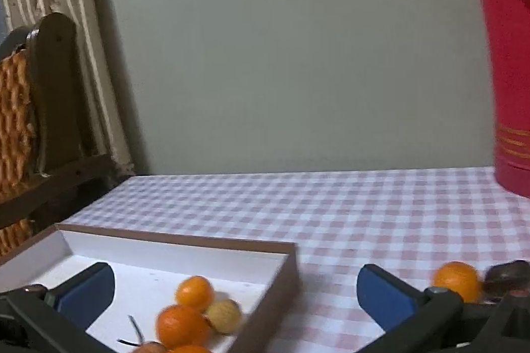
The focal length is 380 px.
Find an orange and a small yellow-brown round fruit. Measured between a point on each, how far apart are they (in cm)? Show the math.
Orange: at (457, 276), depth: about 22.4 cm
Small yellow-brown round fruit: at (224, 314), depth: about 26.5 cm
Difference in the image plane: about 16.6 cm
Depth difference = 26.5 - 22.4 = 4.1 cm
Total distance = sqrt(difference in the image plane^2 + depth difference^2) = sqrt(16.6^2 + 4.1^2) = 17.1 cm
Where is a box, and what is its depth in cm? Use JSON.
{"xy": [255, 273], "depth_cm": 32.1}
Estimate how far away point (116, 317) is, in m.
0.310
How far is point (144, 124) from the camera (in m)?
0.789
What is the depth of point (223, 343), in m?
0.260
